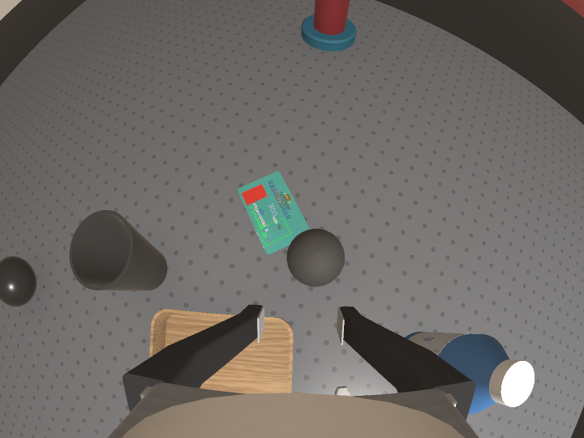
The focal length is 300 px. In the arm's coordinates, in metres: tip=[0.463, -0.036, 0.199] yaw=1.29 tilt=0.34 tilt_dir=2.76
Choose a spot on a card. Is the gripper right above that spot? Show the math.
Card: at (272, 212)
Where the gripper would land: (296, 317)
Offset right in the image ≈ -0.029 m
Offset up in the image ≈ 0.114 m
Image right, in the arm's axes = (cos(yaw), sin(yaw)) = (cos(1.29), sin(1.29)) = (0.277, 0.961)
Image up, in the arm's axes = (-sin(yaw), cos(yaw)) = (-0.961, 0.277)
Move = offset right · image right + offset up · image up = -0.029 · (0.277, 0.961) + 0.114 · (-0.961, 0.277) = (-0.118, 0.004) m
Goal = tip + move = (0.463, -0.036) + (-0.118, 0.004) = (0.345, -0.032) m
Distance to move = √((-0.118)² + 0.004²) = 0.118 m
Lined up (within 0.02 m)? 0.118 ≥ 0.02, so no
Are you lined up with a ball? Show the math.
Ball: at (315, 257)
Where the gripper would land: (296, 317)
Offset right in the image ≈ 0.015 m
Offset up in the image ≈ 0.052 m
Image right, in the arm's axes = (cos(yaw), sin(yaw)) = (cos(1.29), sin(1.29)) = (0.277, 0.961)
Image up, in the arm's axes = (-sin(yaw), cos(yaw)) = (-0.961, 0.277)
Move = offset right · image right + offset up · image up = 0.015 · (0.277, 0.961) + 0.052 · (-0.961, 0.277) = (-0.046, 0.029) m
Goal = tip + move = (0.463, -0.036) + (-0.046, 0.029) = (0.417, -0.007) m
Distance to move = √((-0.046)² + 0.029²) = 0.054 m
Lined up (within 0.02 m)? 0.054 ≥ 0.02, so no
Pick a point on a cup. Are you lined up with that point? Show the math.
Cup: at (110, 255)
Where the gripper would land: (296, 317)
Offset right in the image ≈ -0.195 m
Offset up in the image ≈ 0.047 m
Image right, in the arm's axes = (cos(yaw), sin(yaw)) = (cos(1.29), sin(1.29)) = (0.277, 0.961)
Image up, in the arm's axes = (-sin(yaw), cos(yaw)) = (-0.961, 0.277)
Move = offset right · image right + offset up · image up = -0.195 · (0.277, 0.961) + 0.047 · (-0.961, 0.277) = (-0.099, -0.174) m
Goal = tip + move = (0.463, -0.036) + (-0.099, -0.174) = (0.364, -0.210) m
Distance to move = √((-0.099)² + (-0.174)²) = 0.200 m
Lined up (within 0.02 m)? 0.200 ≥ 0.02, so no
